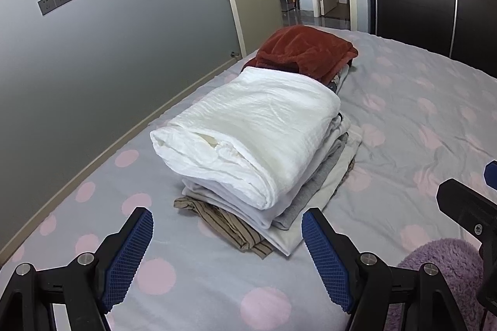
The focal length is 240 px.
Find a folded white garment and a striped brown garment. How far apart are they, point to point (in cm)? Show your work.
Folded white garment: at (249, 131), depth ~ 34.0 cm
Striped brown garment: at (226, 225), depth ~ 37.0 cm
Gap across the image ~ 15.2 cm
Depth gap = 37.0 - 34.0 = 3.0 cm
Straight-line distance = sqrt(gap across the image**2 + depth gap**2) = sqrt(15.2**2 + 3.0**2) = 15.5 cm
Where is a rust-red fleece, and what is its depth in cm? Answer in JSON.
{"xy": [304, 48], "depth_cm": 57.4}
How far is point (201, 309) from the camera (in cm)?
30.3
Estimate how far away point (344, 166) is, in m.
0.421
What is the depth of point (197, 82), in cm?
178.7
